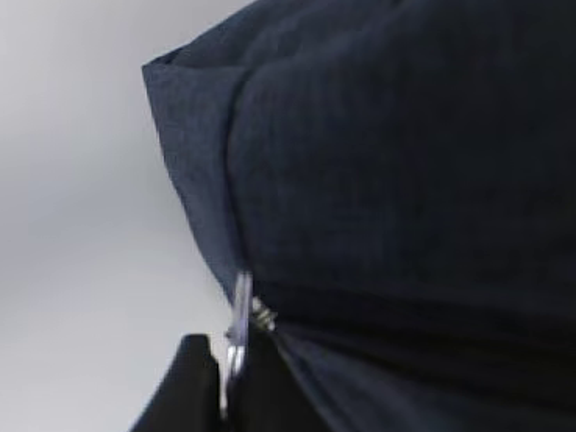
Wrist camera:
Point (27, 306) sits 25cm from the camera.
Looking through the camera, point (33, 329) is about 25cm away.
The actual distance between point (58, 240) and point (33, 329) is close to 3cm.
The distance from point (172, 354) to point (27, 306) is 5cm.
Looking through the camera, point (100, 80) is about 26cm away.
